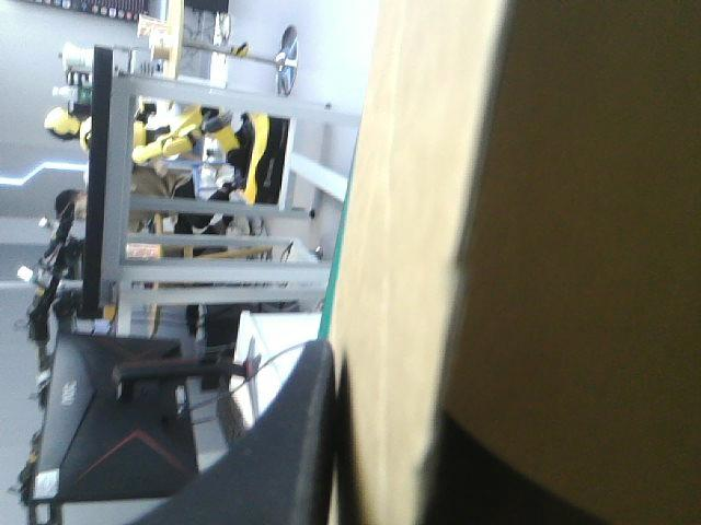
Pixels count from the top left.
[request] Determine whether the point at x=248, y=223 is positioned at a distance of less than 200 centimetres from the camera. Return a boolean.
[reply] False
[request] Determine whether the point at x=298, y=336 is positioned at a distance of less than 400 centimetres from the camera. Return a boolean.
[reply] True
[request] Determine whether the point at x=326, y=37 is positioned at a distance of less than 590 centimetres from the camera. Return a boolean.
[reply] True
